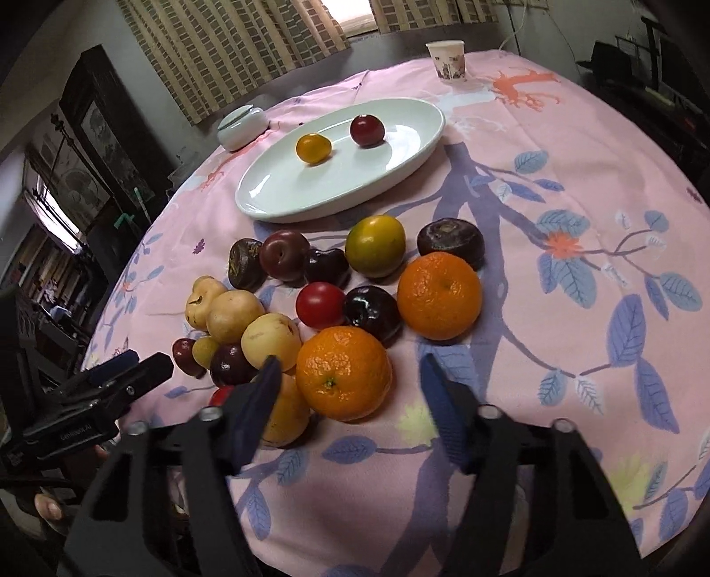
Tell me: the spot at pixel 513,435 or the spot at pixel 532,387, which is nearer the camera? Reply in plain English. Between the spot at pixel 532,387 and the spot at pixel 513,435, the nearer to the camera turns out to be the spot at pixel 513,435.
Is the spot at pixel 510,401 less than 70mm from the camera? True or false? False.
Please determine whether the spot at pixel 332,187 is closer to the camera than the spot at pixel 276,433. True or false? False.
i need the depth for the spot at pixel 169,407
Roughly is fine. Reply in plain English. By my estimate, the spot at pixel 169,407 is 173mm from the camera.
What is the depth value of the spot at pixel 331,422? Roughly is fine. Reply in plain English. The spot at pixel 331,422 appears at a camera distance of 131mm.
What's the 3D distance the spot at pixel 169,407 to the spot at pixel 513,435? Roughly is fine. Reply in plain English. The distance separating the spot at pixel 169,407 and the spot at pixel 513,435 is roughly 234mm.
